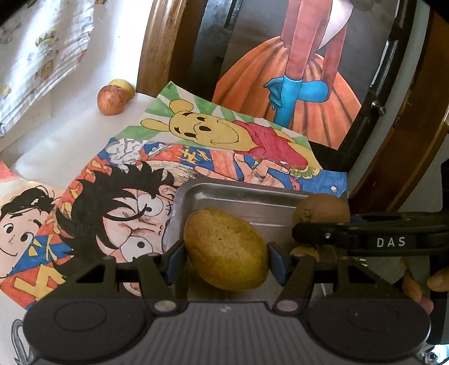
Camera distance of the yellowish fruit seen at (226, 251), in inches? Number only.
4.7
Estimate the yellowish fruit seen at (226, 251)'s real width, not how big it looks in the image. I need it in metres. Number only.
0.060
